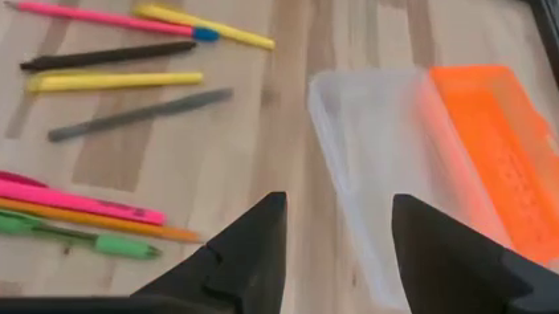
Relative to the gripper, how far over to the left or right is the yellow pen located at 68,81? Reply in plain English. -> Close to 0.198 m left.
I need to line up with the grey pen located at 188,104. How far sideways? Reply in plain English. -> My estimate is 0.109 m left.
Tell me the along-axis distance from the gripper's tips to the yellow pen located at 68,81. Reply in plain English. -> I'd say 0.241 m.
